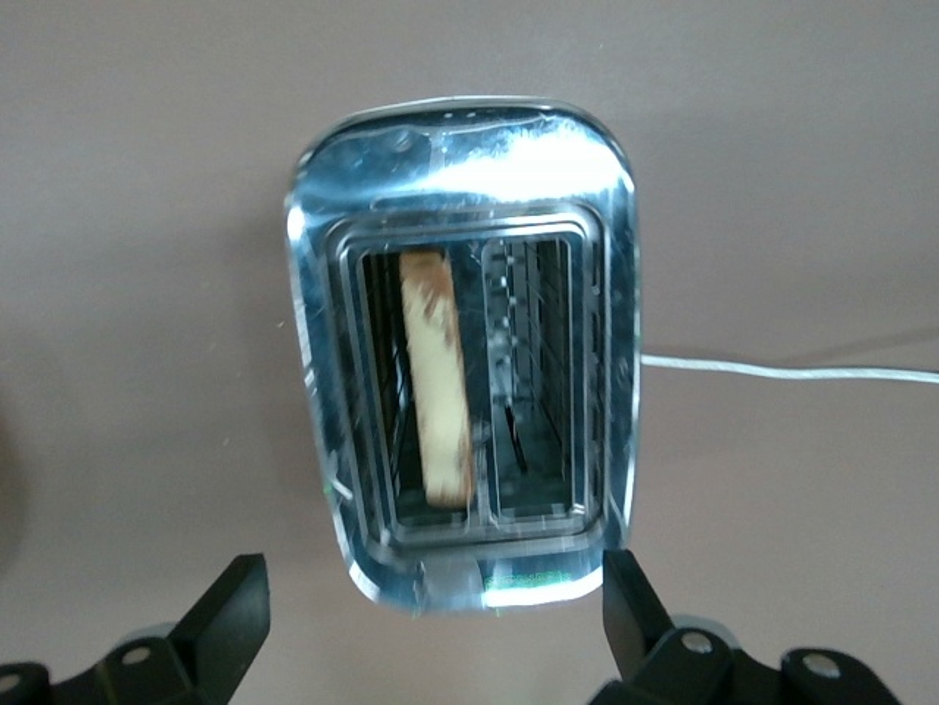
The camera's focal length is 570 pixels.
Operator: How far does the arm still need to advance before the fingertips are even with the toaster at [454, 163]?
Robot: 0.079 m.
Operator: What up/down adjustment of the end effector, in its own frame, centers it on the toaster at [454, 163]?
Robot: 0.128 m up.
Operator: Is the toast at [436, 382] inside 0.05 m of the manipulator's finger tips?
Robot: Nope.
